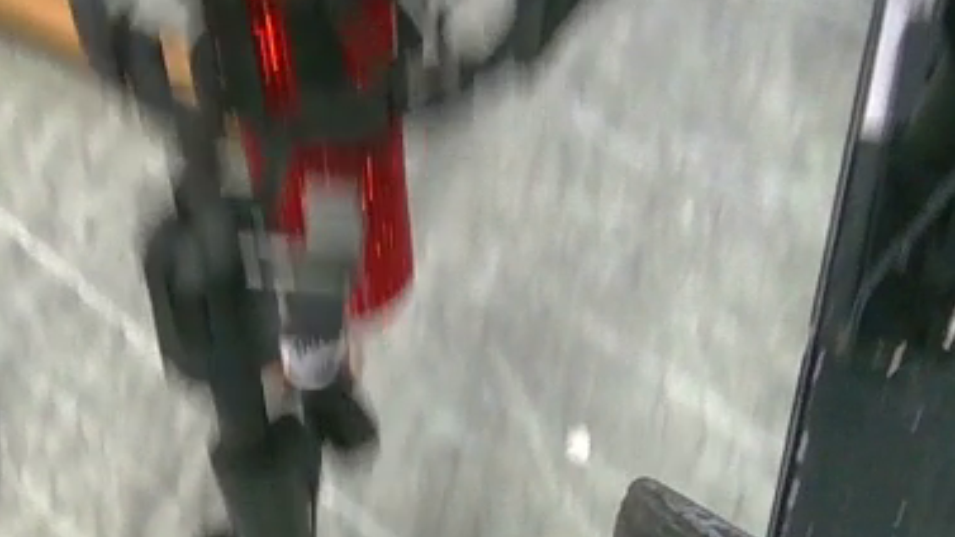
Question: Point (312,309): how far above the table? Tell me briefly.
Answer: Point (312,309) is 22.2 cm above the table.

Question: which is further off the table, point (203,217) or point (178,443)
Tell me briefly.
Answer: The one that's higher is point (203,217).

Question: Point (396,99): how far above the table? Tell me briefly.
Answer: Relative to the table, the height of point (396,99) is 21.3 cm.

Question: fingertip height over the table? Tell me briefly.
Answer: The tool tip's height over the table is 23.4 cm.

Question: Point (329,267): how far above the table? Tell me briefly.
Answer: Relative to the table, the height of point (329,267) is 22.8 cm.

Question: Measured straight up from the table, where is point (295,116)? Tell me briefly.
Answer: Point (295,116) is 21.4 cm above the table.

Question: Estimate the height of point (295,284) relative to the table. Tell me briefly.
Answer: Relative to the table, the height of point (295,284) is 22.6 cm.

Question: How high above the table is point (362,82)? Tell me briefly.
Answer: Measured up from the table, point (362,82) is at 21.7 cm.

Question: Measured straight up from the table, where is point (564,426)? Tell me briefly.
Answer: Relative to the table, the height of point (564,426) is 0.0 cm.

